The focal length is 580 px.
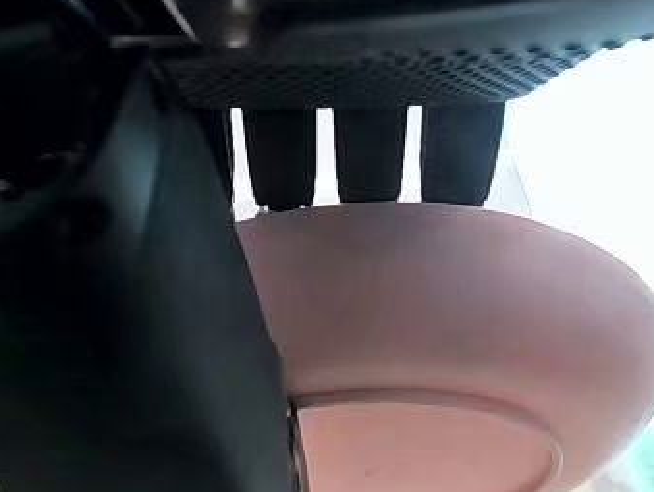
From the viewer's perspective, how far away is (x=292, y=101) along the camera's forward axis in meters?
0.076

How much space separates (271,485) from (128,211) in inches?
1.65

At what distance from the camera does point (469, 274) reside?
0.104m

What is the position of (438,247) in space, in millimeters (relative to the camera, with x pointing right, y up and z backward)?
(20, 0, -104)

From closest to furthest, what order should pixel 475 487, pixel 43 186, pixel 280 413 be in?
pixel 43 186 < pixel 280 413 < pixel 475 487

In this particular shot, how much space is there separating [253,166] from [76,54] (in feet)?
0.218

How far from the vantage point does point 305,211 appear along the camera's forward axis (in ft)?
0.344

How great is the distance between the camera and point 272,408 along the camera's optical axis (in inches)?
2.92

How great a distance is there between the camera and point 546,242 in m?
0.105

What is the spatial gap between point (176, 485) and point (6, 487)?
0.055 ft

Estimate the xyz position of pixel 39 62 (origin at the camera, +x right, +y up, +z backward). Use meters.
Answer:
(-0.025, 0.016, -0.052)

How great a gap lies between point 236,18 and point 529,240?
0.231ft

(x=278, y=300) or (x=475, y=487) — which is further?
(x=475, y=487)

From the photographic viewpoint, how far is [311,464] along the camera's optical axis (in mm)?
159

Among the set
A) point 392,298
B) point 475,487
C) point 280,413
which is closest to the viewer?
point 280,413

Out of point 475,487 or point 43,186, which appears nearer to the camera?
point 43,186

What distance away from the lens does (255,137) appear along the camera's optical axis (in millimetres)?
114

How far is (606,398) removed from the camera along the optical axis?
115 millimetres

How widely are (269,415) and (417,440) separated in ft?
0.284

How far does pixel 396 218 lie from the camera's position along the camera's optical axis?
0.342 feet

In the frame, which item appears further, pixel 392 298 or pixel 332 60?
pixel 392 298

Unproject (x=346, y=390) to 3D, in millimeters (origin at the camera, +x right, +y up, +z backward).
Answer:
(3, -26, -102)

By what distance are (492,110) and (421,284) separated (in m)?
0.036
